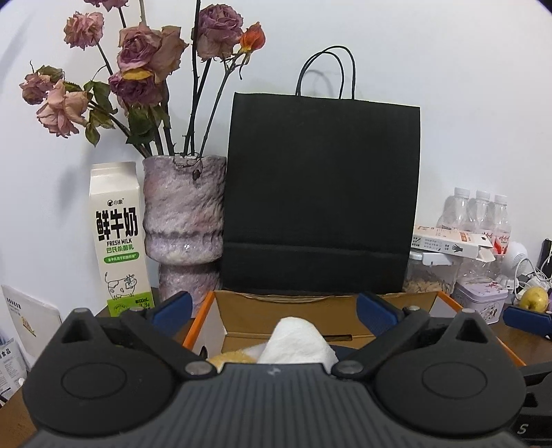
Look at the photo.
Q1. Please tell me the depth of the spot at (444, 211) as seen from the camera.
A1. 16 inches

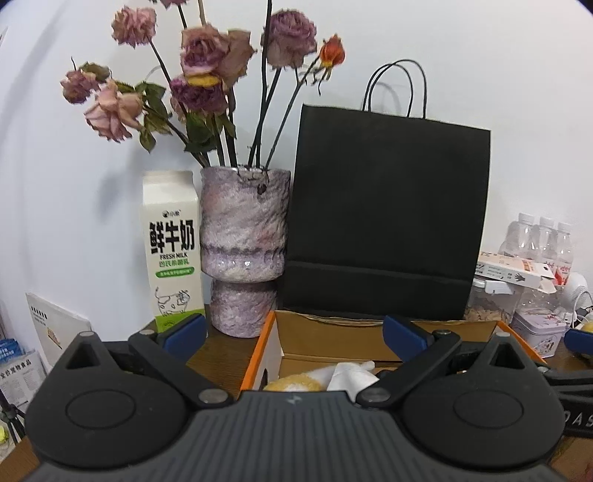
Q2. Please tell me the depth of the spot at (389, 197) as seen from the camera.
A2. 13 inches

